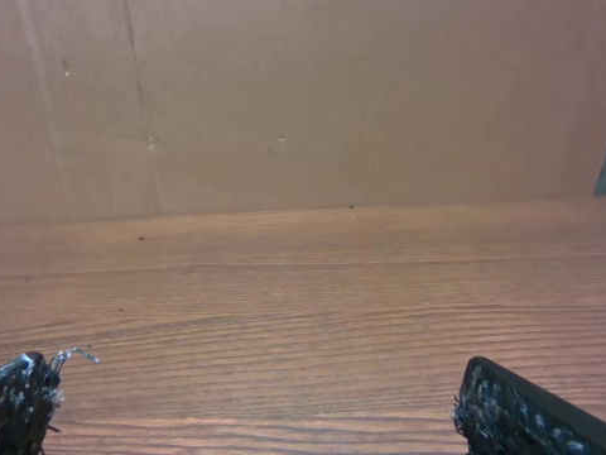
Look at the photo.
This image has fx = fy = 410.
distance from camera to point 205,39 (millimeters) = 531
more remote of point 78,138 and point 522,283 = point 78,138
farther from viewpoint point 5,377 vs point 583,101 = point 583,101
point-to-point distance point 205,39–point 505,243 (millimeters) = 467
point 250,225 camera distance (millimeters) = 593
point 505,243 range from camera (millimeters) = 535
point-to-point distance point 522,283–point 5,377 (millimeters) = 477
